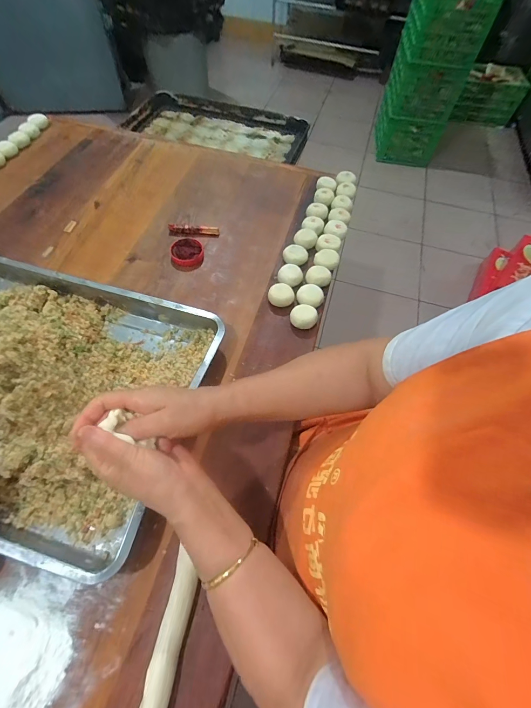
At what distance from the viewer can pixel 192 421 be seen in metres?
0.326

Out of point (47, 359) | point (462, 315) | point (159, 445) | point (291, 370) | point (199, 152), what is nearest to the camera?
point (462, 315)

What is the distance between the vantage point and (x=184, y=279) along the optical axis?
640 mm

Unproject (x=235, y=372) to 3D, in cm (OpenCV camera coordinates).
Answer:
(-5.1, 3.2, 53.7)

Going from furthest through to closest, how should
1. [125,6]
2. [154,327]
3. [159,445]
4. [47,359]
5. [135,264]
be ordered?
[125,6]
[135,264]
[154,327]
[47,359]
[159,445]

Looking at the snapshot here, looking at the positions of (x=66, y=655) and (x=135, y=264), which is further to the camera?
(x=135, y=264)

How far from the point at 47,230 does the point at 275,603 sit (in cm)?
79.9

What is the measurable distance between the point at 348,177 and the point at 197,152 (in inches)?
15.88

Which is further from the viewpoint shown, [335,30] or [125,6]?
[335,30]

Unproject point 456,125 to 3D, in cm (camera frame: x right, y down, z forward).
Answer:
(100.9, -120.5, 166.3)

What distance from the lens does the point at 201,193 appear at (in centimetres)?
76.2

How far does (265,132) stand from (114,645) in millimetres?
1354

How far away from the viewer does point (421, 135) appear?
163.2 centimetres

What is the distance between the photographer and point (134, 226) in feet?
2.334

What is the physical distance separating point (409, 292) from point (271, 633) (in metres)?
1.430

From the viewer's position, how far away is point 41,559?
0.354 m

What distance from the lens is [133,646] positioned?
0.362m

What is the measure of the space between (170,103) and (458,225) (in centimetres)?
148.7

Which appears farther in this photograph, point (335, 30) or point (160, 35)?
point (335, 30)

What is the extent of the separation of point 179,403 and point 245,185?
0.662 metres

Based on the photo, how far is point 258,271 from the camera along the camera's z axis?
661mm

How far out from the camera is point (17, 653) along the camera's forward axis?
350mm

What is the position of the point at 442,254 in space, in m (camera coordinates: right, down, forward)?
(0.831, -0.468, 1.483)
